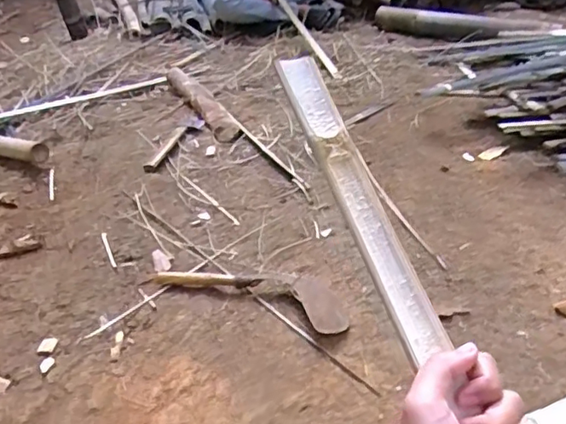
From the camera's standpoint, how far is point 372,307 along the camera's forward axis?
106.2 centimetres

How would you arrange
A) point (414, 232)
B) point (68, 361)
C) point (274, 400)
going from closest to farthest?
point (274, 400), point (68, 361), point (414, 232)

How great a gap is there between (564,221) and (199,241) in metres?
0.79

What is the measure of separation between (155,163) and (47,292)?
56.9cm

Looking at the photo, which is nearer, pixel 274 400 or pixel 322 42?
pixel 274 400

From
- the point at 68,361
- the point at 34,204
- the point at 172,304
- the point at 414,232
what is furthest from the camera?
the point at 34,204

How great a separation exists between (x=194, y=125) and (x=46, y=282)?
74.6 centimetres

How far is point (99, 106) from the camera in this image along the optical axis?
2091mm

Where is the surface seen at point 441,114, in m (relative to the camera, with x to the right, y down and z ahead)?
(0.475, -0.292, 1.770)

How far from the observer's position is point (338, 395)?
3.007 feet

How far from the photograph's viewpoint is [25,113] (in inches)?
81.67

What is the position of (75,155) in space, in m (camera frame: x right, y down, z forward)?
(-0.640, -0.175, 1.790)

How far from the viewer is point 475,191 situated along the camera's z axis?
1.39 m

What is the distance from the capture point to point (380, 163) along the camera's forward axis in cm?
154.3

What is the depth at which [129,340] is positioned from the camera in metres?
1.06

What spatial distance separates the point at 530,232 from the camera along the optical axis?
1.24 metres

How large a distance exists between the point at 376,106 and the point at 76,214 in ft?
3.16

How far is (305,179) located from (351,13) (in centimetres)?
160.5

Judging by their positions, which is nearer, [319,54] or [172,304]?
[172,304]

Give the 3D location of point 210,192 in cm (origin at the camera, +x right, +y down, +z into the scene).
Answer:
(-18.6, -5.0, 151.1)

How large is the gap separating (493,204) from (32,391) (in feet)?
3.32

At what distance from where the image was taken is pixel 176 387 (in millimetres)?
956

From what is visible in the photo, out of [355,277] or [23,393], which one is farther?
[355,277]
